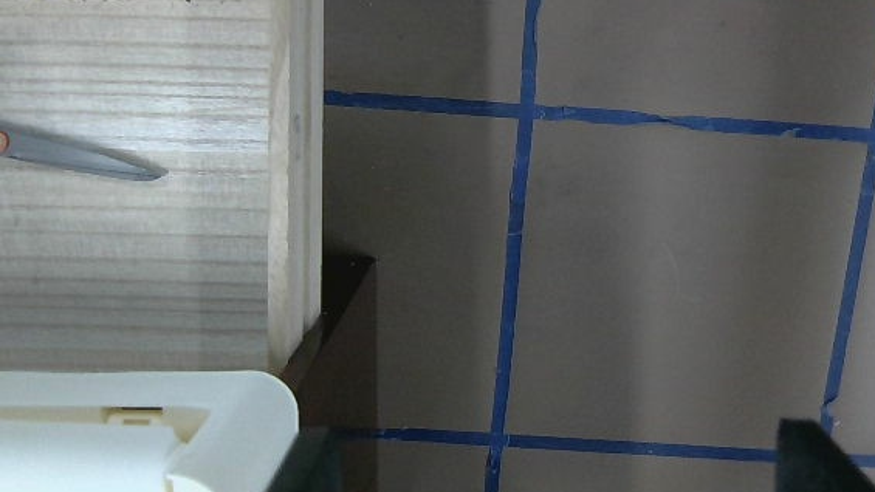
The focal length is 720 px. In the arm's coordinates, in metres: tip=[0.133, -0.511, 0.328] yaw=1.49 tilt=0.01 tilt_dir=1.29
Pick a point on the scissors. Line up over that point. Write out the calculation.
Scissors: pixel (25, 146)
Going straight down, the gripper lands at: (511, 210)
Offset right in the image ≈ -0.247 m
Offset up in the image ≈ 0.057 m
Image right, in the arm's axes = (cos(yaw), sin(yaw)) = (cos(1.49), sin(1.49)) = (0.081, 0.997)
Image up, in the arm's axes = (-sin(yaw), cos(yaw)) = (-0.997, 0.081)
Move = offset right × image right + offset up × image up = -0.247 × (0.081, 0.997) + 0.057 × (-0.997, 0.081) = (-0.077, -0.242) m
New position = tip + move = (0.133, -0.511) + (-0.077, -0.242) = (0.056, -0.753) m
Distance to move = √((-0.077)² + (-0.242)²) = 0.254 m
Lined up already (within 0.02 m)? 0.254 ≥ 0.02, so no
